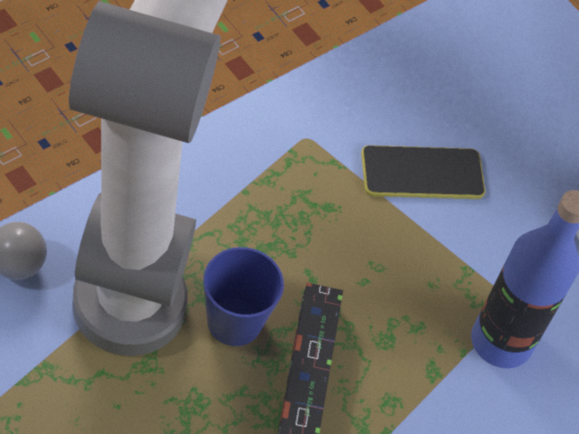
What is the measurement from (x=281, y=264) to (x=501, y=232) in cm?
28.3

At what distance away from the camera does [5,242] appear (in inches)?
71.30

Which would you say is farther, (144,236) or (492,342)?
(492,342)

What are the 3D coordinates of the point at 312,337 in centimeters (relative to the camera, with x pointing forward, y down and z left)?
(182.9, 13.7, -2.6)

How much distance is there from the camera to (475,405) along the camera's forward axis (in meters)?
1.86

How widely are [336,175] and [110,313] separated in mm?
361

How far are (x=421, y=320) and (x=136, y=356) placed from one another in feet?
1.12

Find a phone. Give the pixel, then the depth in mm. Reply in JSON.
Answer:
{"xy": [422, 172], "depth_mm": 2013}

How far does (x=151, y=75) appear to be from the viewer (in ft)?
4.45

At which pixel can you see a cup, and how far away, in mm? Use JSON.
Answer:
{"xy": [241, 293], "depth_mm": 1873}

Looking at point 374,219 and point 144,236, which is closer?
point 144,236

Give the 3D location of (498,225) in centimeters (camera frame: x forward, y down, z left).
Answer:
(199.7, 1.1, -26.0)

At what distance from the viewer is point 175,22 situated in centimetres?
140.5

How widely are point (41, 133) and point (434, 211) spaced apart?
129.4 cm

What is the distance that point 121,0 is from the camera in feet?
10.83

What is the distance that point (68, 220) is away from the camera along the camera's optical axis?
1913 millimetres

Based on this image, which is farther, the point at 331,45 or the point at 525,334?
the point at 331,45

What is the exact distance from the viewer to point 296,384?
1.79 m

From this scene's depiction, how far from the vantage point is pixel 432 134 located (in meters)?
2.06
